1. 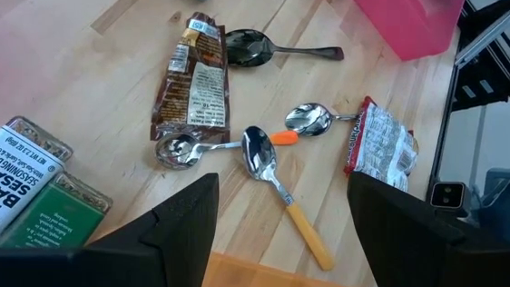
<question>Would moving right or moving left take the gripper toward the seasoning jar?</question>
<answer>left</answer>
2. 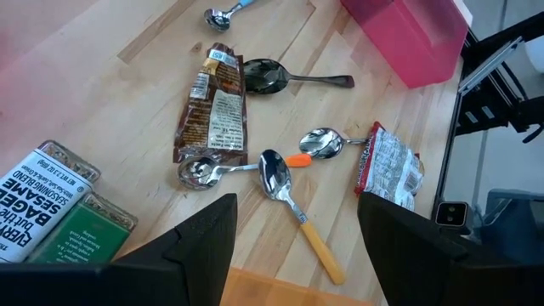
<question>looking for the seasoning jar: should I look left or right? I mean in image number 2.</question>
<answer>left</answer>
